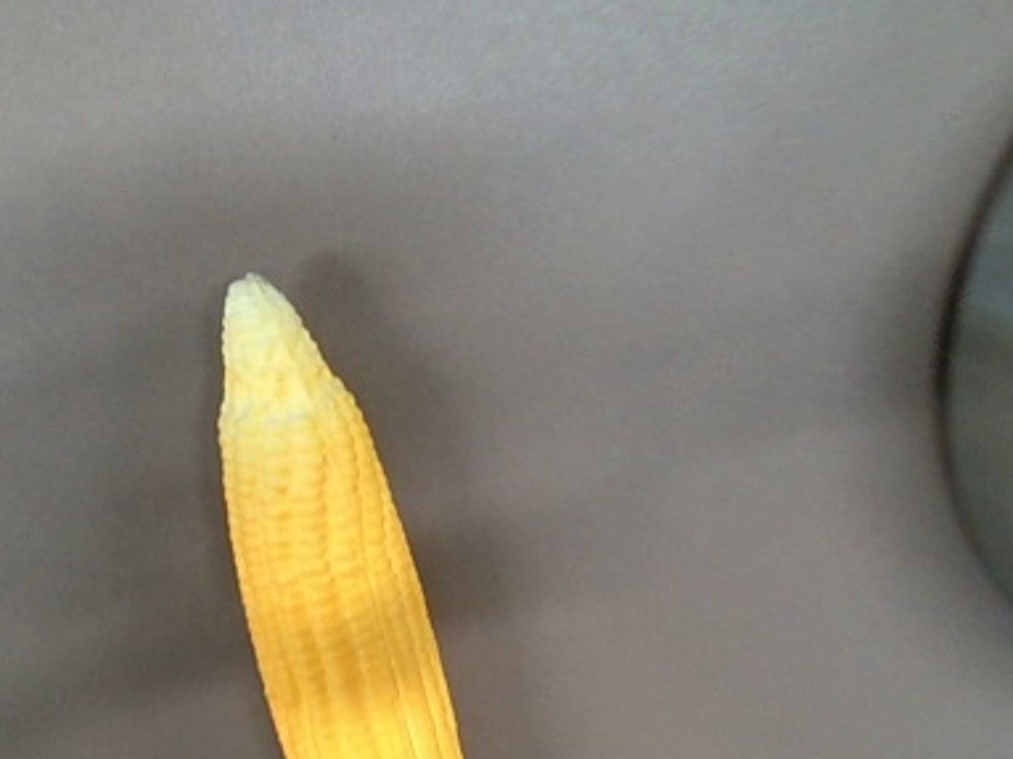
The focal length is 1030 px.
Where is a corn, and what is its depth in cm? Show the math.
Location: (337, 612)
Edge pixels: (255, 647), (424, 602)
Apparent size = √((424 - 255)² + (647 - 602)²) = 175 px
Actual size ≈ 4.6 cm
Depth = focal length × actual size / apparent size = 1030 × 4.6 / 175 = 27.1 cm
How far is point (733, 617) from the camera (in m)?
0.31
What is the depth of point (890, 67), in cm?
26.1
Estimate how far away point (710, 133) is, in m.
0.27
